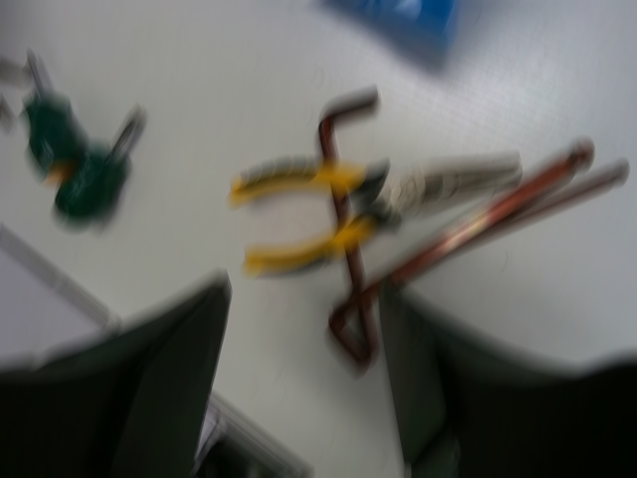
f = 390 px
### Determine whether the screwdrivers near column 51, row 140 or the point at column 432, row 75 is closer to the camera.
the point at column 432, row 75

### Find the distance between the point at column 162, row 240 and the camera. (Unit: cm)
29.4 cm

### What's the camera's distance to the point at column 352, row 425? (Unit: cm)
27.0 cm

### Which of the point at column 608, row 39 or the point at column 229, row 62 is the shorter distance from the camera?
the point at column 608, row 39

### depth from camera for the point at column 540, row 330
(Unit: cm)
22.0 cm

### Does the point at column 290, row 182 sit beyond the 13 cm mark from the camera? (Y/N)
Y

